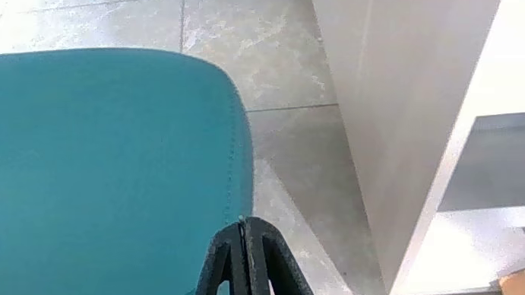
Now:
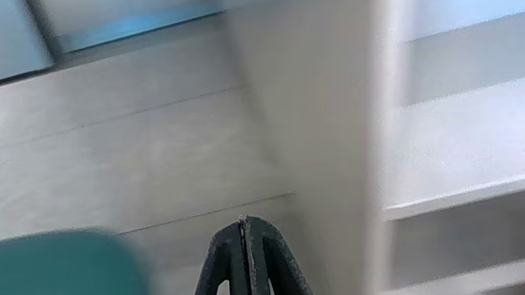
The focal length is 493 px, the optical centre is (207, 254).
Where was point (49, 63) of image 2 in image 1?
out of view
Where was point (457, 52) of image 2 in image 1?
out of view
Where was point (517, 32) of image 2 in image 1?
out of view
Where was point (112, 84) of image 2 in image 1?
out of view
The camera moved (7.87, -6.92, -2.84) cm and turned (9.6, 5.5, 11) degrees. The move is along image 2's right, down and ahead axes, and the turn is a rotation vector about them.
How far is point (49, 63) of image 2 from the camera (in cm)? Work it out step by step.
In image 1: out of view, so can't triangulate
Depth by eye ≈ 200.9 cm
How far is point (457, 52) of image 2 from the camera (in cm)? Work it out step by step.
In image 1: out of view, so can't triangulate
Depth by eye ≈ 66.7 cm
